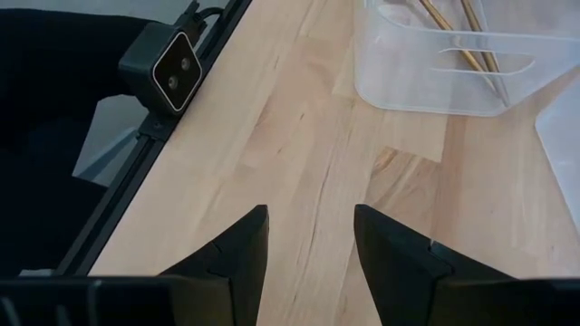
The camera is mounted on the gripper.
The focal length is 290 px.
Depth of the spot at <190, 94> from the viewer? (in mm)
The spot at <190, 94> sits about 227 millimetres away.

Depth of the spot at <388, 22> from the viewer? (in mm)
The spot at <388, 22> sits about 176 millimetres away.

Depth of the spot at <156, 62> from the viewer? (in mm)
The spot at <156, 62> sits about 185 millimetres away.

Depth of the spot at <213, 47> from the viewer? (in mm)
The spot at <213, 47> sits about 261 millimetres away.

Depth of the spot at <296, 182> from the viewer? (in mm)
The spot at <296, 182> sits about 209 millimetres away.

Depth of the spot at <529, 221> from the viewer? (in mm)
The spot at <529, 221> sits about 198 millimetres away.

